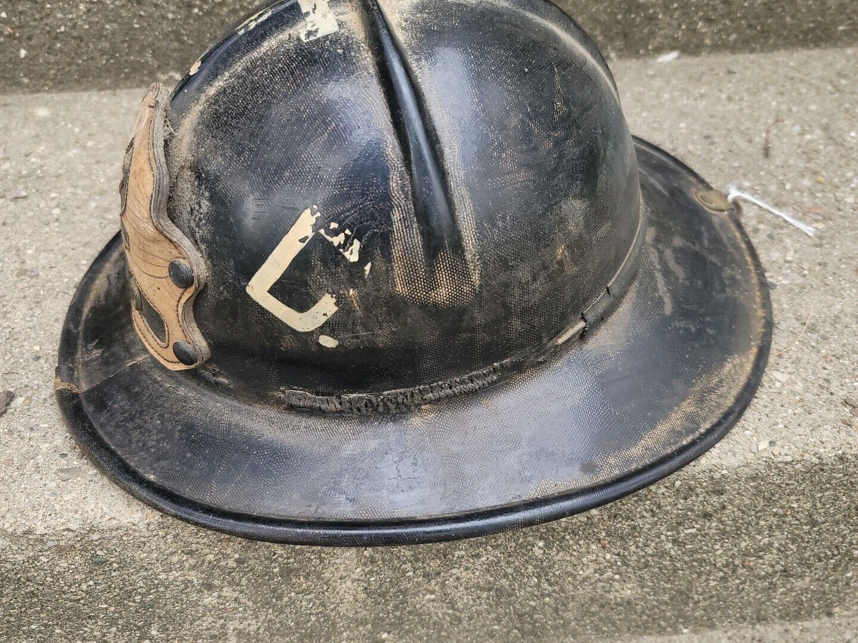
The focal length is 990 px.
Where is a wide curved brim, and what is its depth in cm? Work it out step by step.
Position in the image: (444, 443)
Edges: (99, 464), (768, 346)
Apparent size = sqrt((768 - 99)**2 + (464 - 346)**2) = 679 px
Real size ~ 30.8 cm
Distance from the camera = focal length * real size / apparent size = 990 * 30.8 / 679 = 44.9 cm
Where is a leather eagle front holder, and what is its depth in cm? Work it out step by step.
Position in the image: (158, 245)
Edges: (150, 89), (176, 368)
Apparent size = sqrt((176 - 150)**2 + (368 - 89)**2) = 280 px
Real size ~ 12.3 cm
Distance from the camera = focal length * real size / apparent size = 990 * 12.3 / 280 = 43.5 cm
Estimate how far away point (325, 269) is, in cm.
40.4
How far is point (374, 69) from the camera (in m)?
0.40
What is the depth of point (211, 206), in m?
0.41
